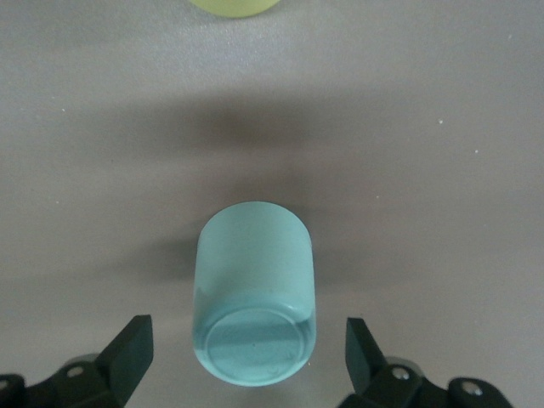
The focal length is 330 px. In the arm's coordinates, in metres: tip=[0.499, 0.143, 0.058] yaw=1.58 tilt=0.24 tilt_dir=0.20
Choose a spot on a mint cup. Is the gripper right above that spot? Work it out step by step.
Mint cup: at (253, 316)
Spot straight below the gripper: (252, 325)
Error right in the picture ≈ 0.001 m
Error up in the picture ≈ 0.022 m
Picture right, in the arm's axes = (cos(yaw), sin(yaw)) = (cos(1.58), sin(1.58)) = (-0.009, 1.000)
Picture up, in the arm's axes = (-sin(yaw), cos(yaw)) = (-1.000, -0.009)
Move = error right · picture right + error up · picture up = 0.001 · (-0.009, 1.000) + 0.022 · (-1.000, -0.009) = (-0.022, 0.001) m
New position = tip + move = (0.499, 0.143) + (-0.022, 0.001) = (0.477, 0.144) m
Length of the move = √((-0.022)² + 0.001²) = 0.022 m
Lined up (within 0.02 m)? 0.022 ≥ 0.02, so no
